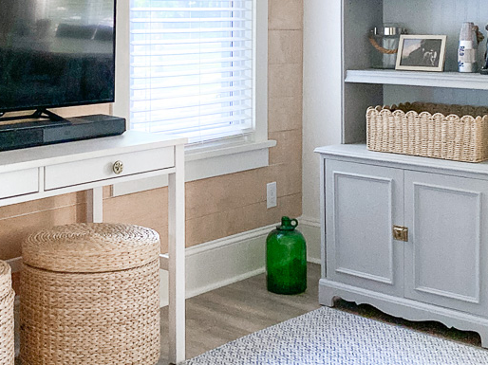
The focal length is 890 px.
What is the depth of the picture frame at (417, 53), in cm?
368.8
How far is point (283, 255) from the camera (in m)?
3.78
